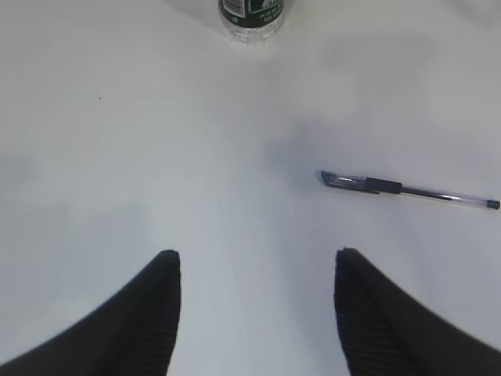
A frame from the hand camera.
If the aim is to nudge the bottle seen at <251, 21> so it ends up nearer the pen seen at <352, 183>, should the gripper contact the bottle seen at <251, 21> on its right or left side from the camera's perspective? Left.
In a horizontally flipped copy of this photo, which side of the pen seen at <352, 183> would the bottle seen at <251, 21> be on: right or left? Right.
